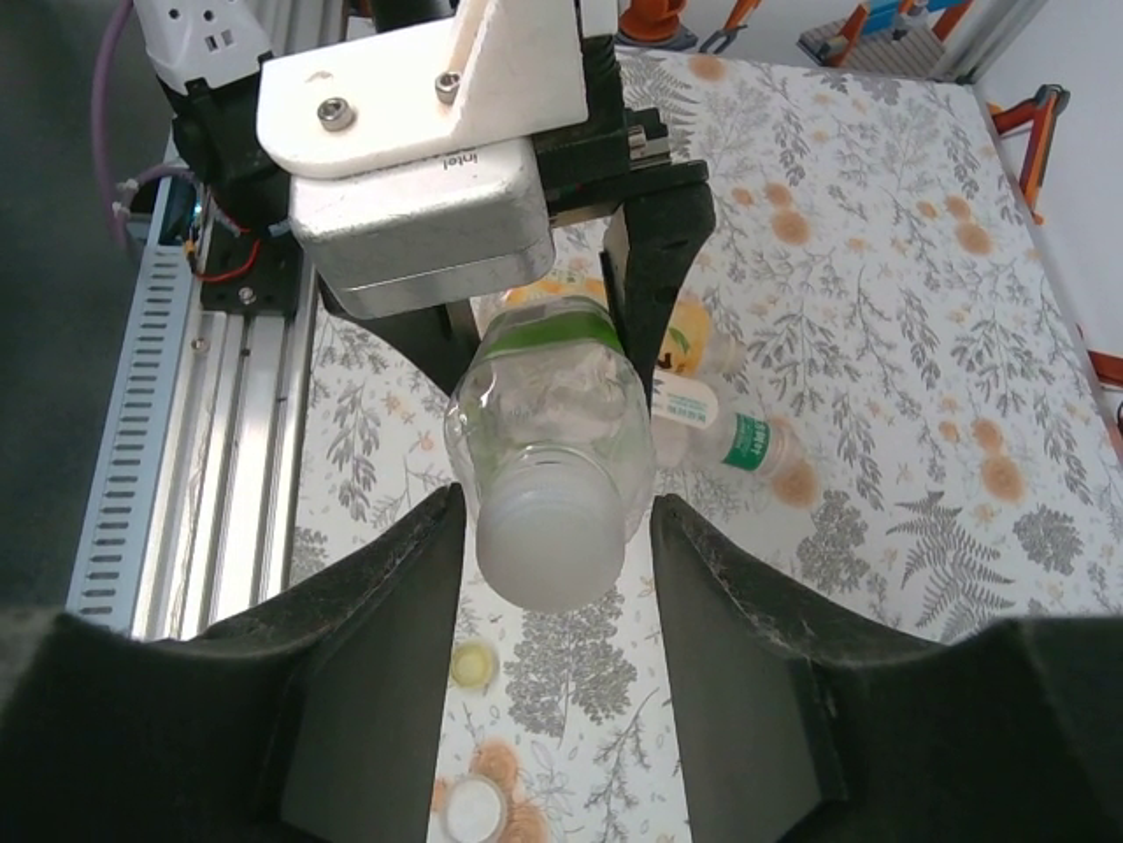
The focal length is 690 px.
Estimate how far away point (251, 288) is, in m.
0.533
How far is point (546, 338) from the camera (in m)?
0.209
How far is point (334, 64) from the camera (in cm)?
12.0
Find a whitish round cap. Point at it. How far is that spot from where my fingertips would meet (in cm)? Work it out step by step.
Where the fingertips would meet: at (556, 507), depth: about 14.9 cm
Whitish round cap: at (551, 540), depth: about 14.7 cm
Forward = object depth - fingertip depth = 14.7 - 14.9 = -0.2 cm
Right of the fingertips: about -0.1 cm
Down from the fingertips: about 0.7 cm
Straight-line distance = sqrt(forward^2 + right^2 + down^2) = sqrt((-0.2)^2 + (-0.1)^2 + 0.7^2) = 0.7 cm
